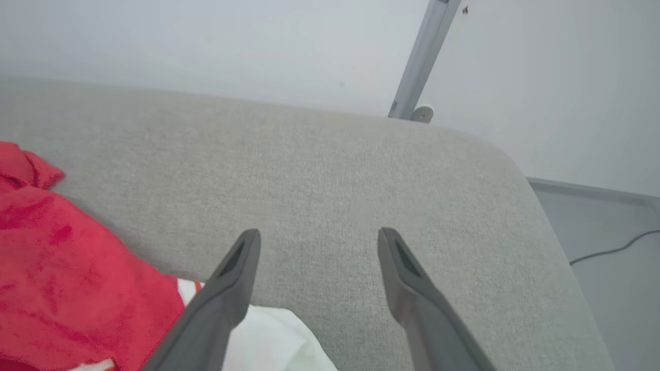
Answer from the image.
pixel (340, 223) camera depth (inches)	11
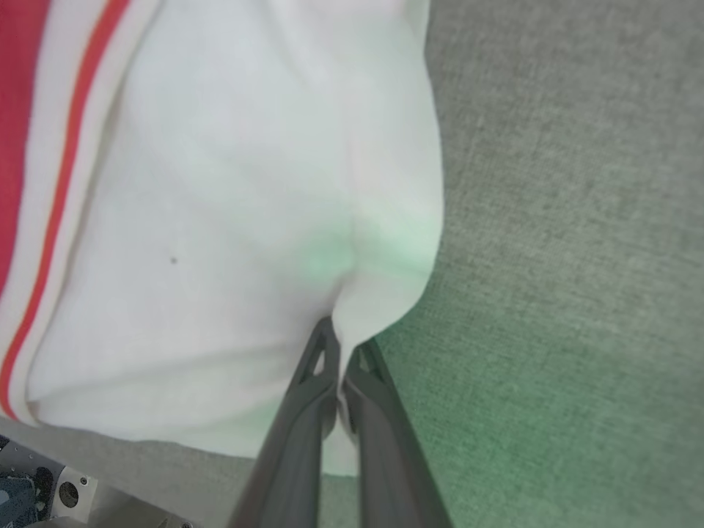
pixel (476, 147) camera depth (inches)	3
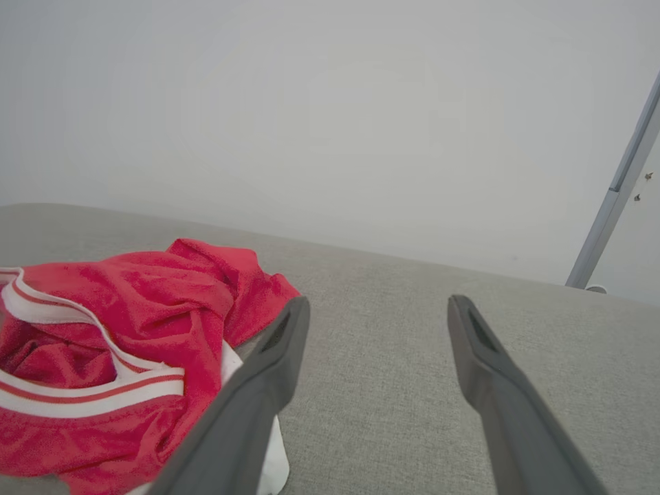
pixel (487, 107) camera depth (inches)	19
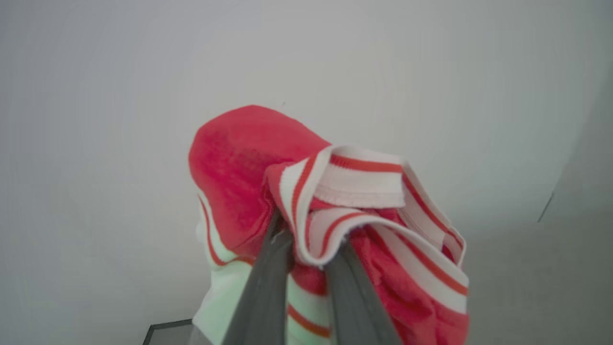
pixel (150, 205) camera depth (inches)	20
